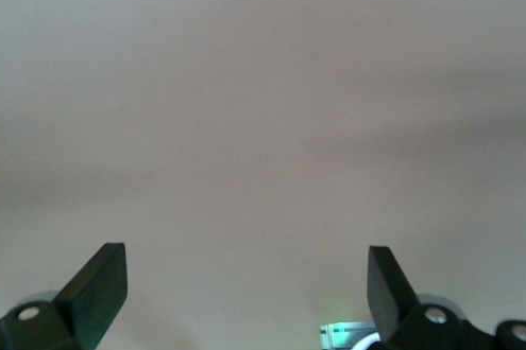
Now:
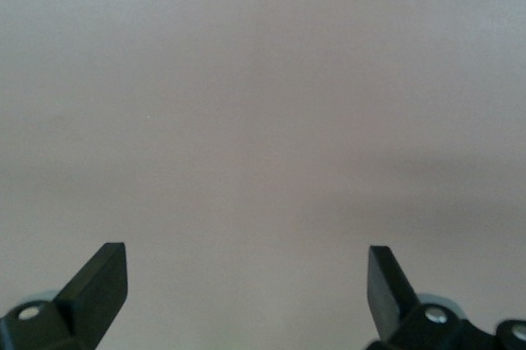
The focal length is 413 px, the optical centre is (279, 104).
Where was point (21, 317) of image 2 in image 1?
on the gripper
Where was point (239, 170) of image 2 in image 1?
[311, 125]
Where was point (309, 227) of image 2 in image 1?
[394, 169]
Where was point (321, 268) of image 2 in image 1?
[414, 208]
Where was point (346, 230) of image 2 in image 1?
[434, 165]
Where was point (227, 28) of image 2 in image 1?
out of view
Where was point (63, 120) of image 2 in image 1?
[123, 111]
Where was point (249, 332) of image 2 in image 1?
[351, 282]
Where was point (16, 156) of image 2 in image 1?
[87, 156]
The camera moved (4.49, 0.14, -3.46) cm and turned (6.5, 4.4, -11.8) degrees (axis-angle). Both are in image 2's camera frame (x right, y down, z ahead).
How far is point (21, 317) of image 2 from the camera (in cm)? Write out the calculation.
Match in image 1: it moves with the camera, so can't triangulate
Depth by eye: about 10.4 cm
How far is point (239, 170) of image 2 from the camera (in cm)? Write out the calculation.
Match in image 1: (311, 125)
Lens distortion: small
With the camera's turn undone = (311, 125) rotated by (-6.5, -4.4, 11.8) degrees = (270, 175)
Parallax in x = 270 - 239 = 31 px
Pixels from centre = 270 - 279 = -9 px
Depth = (focal length * move right - pixels from centre * move ahead) / parallax = (413 * 4.49 - (-9) * (-3.46)) / 31 = (1854.37 - 31.14) / 31 = 1823.23 / 31 = 58.8 cm
